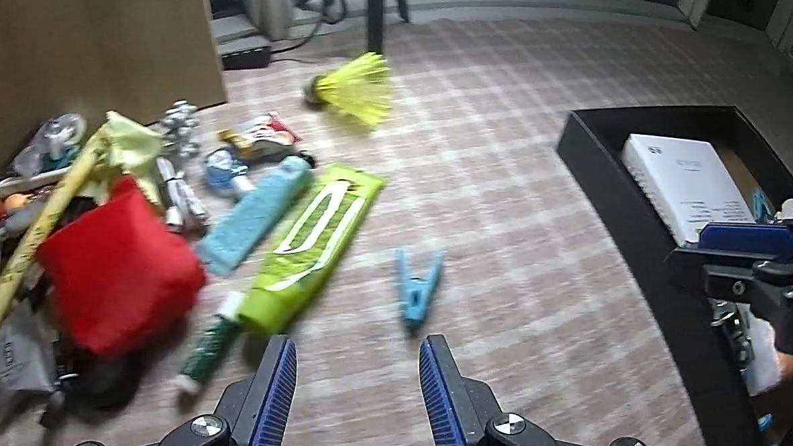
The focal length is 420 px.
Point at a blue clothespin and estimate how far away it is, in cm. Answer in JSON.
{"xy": [418, 284], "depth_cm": 26.0}
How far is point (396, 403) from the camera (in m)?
0.225
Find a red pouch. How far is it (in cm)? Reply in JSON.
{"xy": [121, 284], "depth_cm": 22.2}
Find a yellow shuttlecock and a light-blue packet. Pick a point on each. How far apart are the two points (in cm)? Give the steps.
Yellow shuttlecock: at (355, 92), depth ≈ 35.0 cm
Light-blue packet: at (258, 216), depth ≈ 28.8 cm
Gap in the image plane ≈ 13.2 cm
Depth gap = 35.0 − 28.8 = 6.2 cm
Distance = √(gap in the image plane² + depth gap²) = √(13.2² + 6.2²) = 14.6 cm
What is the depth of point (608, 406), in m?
0.215
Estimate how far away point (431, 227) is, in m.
0.297
